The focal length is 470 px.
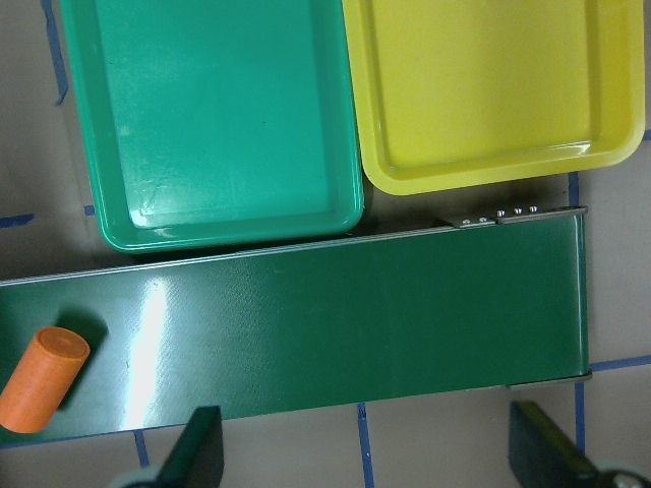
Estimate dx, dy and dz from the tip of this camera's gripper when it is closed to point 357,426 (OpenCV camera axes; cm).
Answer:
(2.1, 14.2, 35.7)

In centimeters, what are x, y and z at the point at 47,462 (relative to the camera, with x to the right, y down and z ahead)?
(-31.1, 24.2, 52.1)

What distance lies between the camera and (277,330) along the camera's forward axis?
424 millimetres

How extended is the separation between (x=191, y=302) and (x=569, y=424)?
1.401 ft

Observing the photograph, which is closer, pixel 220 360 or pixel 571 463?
pixel 571 463

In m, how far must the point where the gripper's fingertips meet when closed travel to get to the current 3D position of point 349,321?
0.263

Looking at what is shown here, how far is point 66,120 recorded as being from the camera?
45.5 cm

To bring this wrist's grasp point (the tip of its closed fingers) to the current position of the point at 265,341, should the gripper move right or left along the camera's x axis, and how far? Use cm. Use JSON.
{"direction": "left", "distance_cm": 6.7}

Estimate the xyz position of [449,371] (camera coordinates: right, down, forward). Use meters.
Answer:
(0.111, 0.117, 0.432)

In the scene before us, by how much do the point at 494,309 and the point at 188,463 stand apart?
0.360 m

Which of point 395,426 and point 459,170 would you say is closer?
point 459,170

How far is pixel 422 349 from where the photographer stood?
42.8 centimetres

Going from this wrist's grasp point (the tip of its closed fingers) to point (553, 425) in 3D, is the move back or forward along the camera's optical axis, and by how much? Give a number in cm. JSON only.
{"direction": "back", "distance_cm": 3.3}

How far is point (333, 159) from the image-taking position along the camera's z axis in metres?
0.461

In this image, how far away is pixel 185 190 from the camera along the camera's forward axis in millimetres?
466

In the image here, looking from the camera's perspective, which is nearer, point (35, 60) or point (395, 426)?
point (35, 60)

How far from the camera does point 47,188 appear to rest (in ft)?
1.531

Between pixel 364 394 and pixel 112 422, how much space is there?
0.236 meters

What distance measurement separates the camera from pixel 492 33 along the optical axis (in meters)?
0.443

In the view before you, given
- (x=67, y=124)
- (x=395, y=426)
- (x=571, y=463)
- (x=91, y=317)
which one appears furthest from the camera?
(x=395, y=426)

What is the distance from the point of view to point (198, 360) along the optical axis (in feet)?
1.407

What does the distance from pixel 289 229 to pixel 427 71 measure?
0.199 meters

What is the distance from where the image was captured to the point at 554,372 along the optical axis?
0.434 m

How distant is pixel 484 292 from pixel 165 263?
282 millimetres

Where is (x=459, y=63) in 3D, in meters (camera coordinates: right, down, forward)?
(0.125, -0.171, 0.448)

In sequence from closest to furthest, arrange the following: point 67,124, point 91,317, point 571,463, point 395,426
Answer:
point 571,463, point 91,317, point 67,124, point 395,426

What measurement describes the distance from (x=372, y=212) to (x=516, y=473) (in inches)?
13.76
